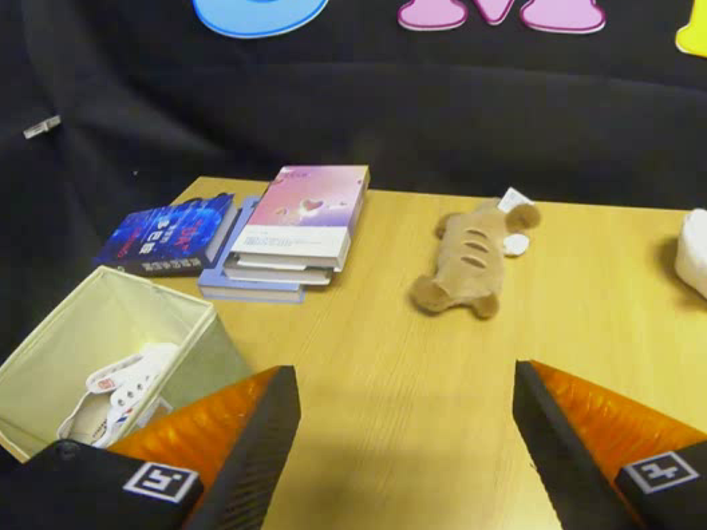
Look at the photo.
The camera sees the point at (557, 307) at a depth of 55.3 centimeters.
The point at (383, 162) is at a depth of 83.7 centimeters.
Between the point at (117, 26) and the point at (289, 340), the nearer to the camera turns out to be the point at (289, 340).
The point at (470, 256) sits 57.3 centimeters from the camera.
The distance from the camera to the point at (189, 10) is 68.7 centimeters.
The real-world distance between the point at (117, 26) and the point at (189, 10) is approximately 22.1 centimeters.
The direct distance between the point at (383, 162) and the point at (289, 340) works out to 45.2 centimeters.
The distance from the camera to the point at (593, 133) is 67.3 centimeters.
